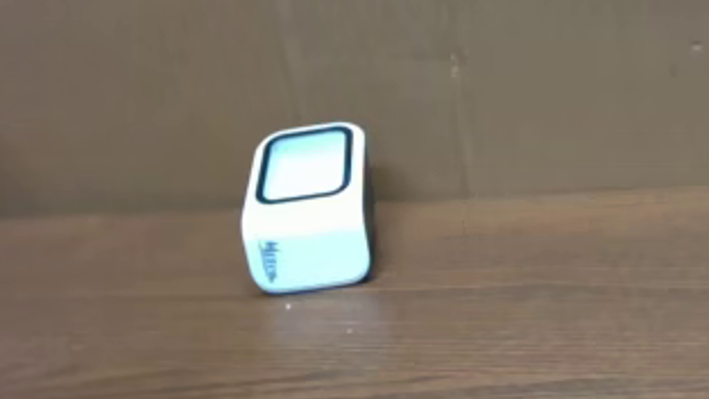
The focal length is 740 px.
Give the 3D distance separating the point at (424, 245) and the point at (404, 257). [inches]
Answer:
~1 in.
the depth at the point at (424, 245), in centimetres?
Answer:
~57 cm.
